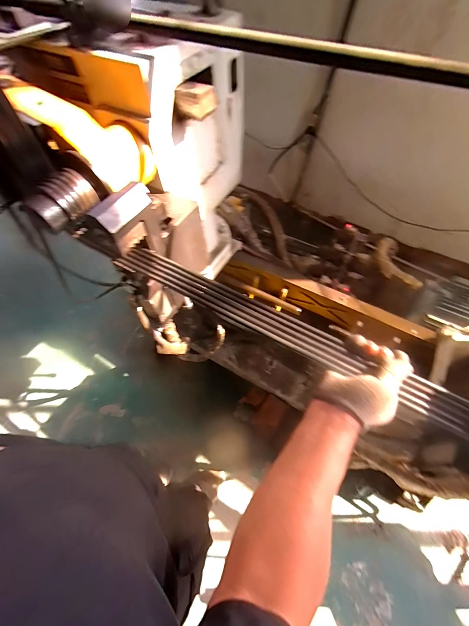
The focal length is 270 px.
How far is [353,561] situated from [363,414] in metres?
1.178

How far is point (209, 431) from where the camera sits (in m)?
1.359

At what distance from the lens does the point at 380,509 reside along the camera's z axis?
1166mm

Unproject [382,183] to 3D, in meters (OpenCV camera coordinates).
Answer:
(0.904, -0.793, 1.658)

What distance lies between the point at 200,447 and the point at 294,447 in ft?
3.611

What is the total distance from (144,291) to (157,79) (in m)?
0.387

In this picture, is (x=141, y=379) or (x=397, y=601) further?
(x=141, y=379)

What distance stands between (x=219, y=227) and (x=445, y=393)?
0.892m

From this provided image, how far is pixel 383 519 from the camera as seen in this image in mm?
1152

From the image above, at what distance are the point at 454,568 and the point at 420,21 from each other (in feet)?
7.009

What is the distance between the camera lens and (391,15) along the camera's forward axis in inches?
42.19

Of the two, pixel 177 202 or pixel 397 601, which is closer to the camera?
pixel 177 202

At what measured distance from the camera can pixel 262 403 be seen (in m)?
1.357

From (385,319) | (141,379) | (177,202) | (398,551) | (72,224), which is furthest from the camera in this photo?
(141,379)

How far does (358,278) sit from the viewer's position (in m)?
1.184

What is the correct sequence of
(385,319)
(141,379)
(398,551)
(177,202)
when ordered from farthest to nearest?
(141,379)
(398,551)
(385,319)
(177,202)

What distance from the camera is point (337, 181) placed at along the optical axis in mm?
1759

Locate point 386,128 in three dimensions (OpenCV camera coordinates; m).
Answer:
(0.834, -1.010, 1.482)

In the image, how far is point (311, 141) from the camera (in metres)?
1.565

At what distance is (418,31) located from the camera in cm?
107.2

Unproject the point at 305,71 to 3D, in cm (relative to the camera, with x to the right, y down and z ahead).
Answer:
(32.7, -110.3, 124.0)

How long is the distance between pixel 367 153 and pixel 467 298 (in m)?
1.056

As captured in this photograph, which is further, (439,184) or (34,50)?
(439,184)
